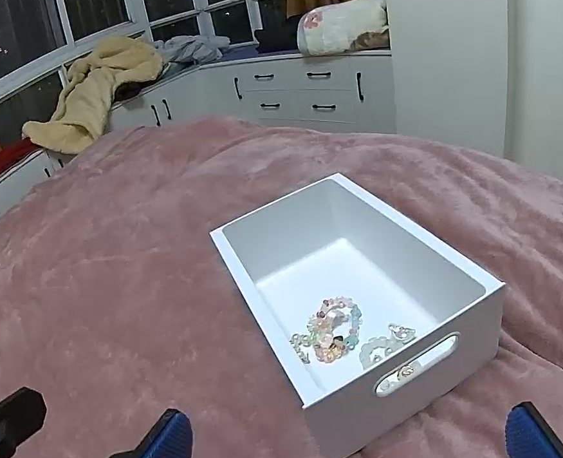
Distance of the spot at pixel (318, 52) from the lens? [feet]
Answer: 5.5 feet
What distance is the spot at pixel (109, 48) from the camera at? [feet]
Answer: 6.8 feet
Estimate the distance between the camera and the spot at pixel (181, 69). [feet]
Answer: 7.4 feet
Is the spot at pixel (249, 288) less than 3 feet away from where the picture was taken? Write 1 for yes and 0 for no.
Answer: 1
